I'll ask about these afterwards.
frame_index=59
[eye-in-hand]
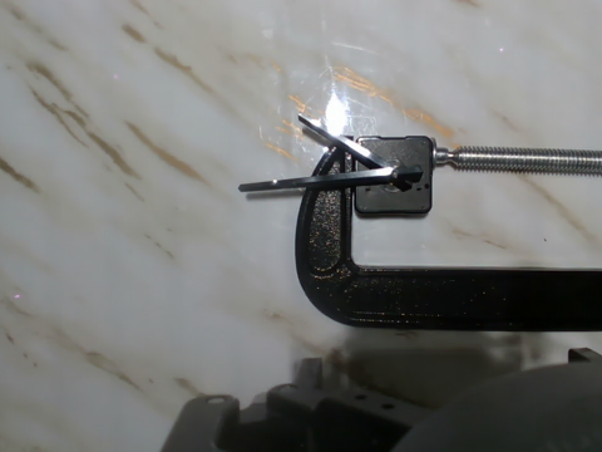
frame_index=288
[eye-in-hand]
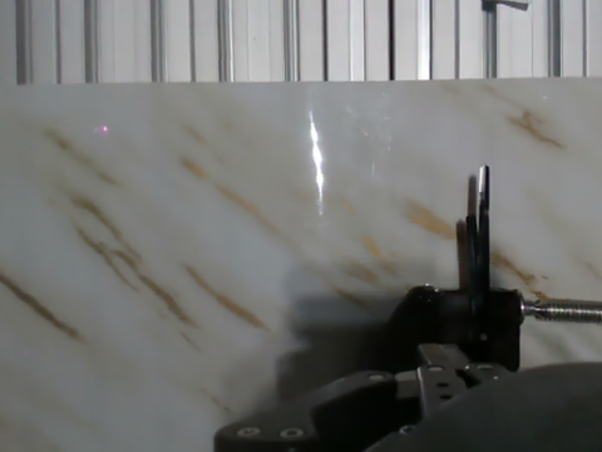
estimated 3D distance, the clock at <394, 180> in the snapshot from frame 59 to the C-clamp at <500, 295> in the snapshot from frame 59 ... 0.117 meters
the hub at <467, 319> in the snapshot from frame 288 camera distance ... 0.360 meters
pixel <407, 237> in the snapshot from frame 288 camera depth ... 0.391 meters
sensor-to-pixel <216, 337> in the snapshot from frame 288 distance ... 0.395 meters
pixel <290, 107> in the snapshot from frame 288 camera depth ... 0.393 meters
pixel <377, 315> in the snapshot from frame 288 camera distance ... 0.392 meters
